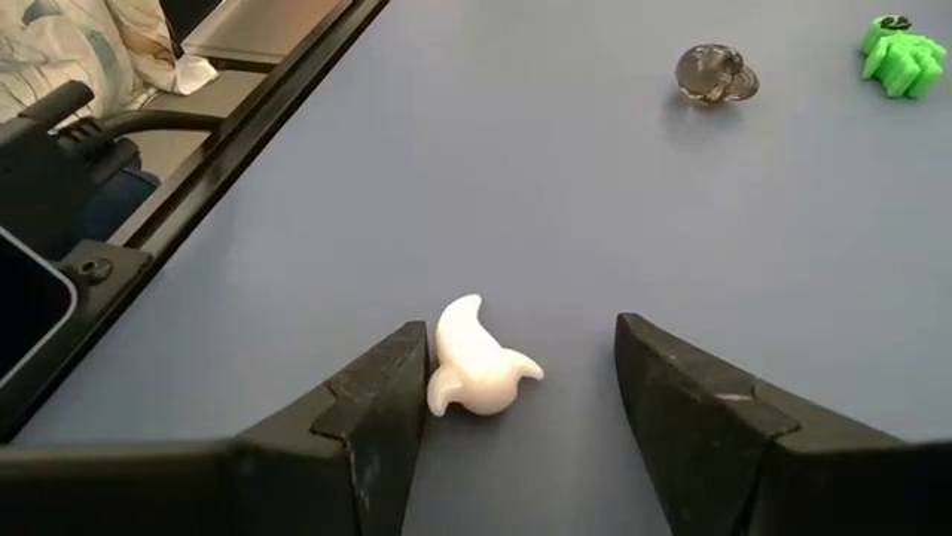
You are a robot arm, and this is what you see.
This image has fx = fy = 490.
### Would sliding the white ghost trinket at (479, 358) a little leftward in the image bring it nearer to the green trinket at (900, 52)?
no

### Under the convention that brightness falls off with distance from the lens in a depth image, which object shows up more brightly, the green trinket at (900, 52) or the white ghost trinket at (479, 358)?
the white ghost trinket

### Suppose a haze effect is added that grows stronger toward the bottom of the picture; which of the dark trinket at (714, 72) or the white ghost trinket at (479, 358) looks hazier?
the white ghost trinket

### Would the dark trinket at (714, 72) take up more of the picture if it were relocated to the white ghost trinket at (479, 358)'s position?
yes

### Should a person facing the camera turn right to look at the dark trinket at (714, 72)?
no

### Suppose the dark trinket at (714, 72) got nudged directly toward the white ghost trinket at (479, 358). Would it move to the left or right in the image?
left

